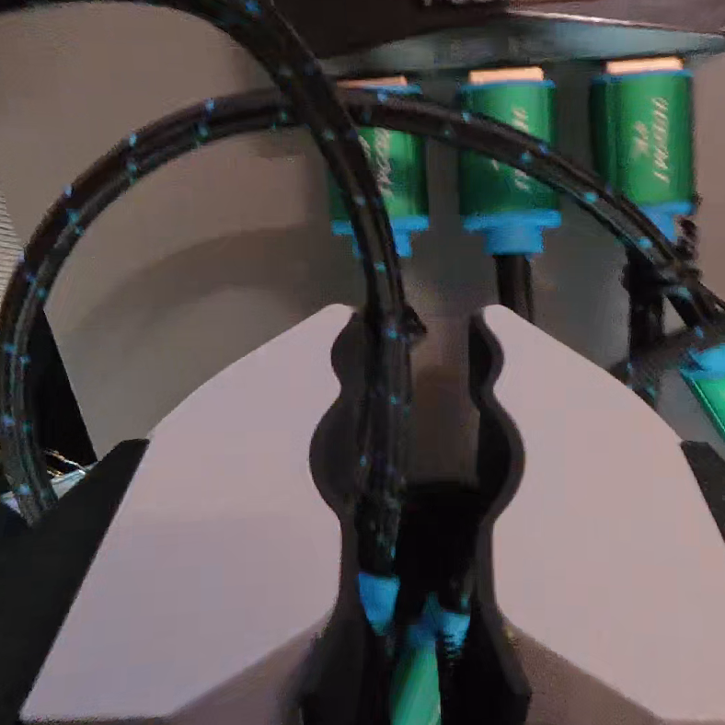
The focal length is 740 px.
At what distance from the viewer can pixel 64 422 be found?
0.856 feet

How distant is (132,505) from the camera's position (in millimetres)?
87

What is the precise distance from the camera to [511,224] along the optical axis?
142mm

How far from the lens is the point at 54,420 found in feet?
0.857

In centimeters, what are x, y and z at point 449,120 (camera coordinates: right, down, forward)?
(1.6, -4.1, 12.5)

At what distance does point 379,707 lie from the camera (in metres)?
0.143

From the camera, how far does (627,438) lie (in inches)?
3.67

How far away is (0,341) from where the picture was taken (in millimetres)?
136

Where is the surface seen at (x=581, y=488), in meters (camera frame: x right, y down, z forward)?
(0.026, 0.015, 0.086)

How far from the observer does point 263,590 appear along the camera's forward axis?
0.250 feet

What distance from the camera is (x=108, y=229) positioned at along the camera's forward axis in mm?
177
